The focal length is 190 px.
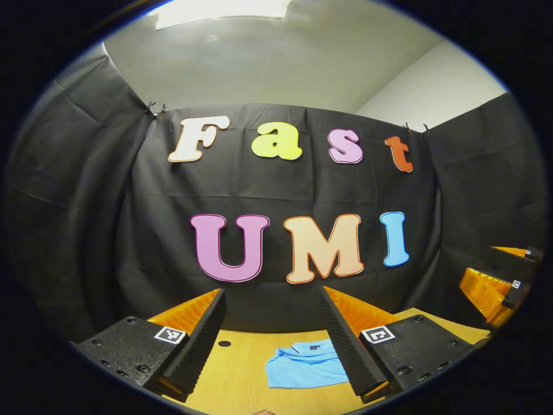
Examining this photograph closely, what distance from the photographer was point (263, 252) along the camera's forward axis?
2.161ft

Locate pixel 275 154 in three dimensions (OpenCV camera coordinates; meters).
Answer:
(-0.003, -0.266, 0.786)

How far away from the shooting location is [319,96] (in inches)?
82.06

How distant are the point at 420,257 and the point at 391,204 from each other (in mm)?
358

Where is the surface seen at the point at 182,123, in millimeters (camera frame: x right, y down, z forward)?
(-500, -513, 795)

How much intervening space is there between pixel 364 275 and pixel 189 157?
3.159 feet

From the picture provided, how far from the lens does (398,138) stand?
83.8 cm

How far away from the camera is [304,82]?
182.6cm

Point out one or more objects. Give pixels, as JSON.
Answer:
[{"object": "light blue polo shirt", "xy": [305, 364]}, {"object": "wooden table", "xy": [240, 375]}]

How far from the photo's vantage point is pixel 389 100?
5.201ft

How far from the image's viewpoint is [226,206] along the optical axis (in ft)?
2.261

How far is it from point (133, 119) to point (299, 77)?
198.8 centimetres

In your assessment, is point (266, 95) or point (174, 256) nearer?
point (174, 256)

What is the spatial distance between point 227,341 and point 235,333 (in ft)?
0.247

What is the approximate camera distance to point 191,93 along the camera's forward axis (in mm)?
1649

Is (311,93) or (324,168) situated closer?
(324,168)

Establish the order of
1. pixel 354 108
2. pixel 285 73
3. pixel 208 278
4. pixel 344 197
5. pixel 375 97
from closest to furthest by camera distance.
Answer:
pixel 208 278 → pixel 344 197 → pixel 285 73 → pixel 375 97 → pixel 354 108

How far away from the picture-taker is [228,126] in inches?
31.74
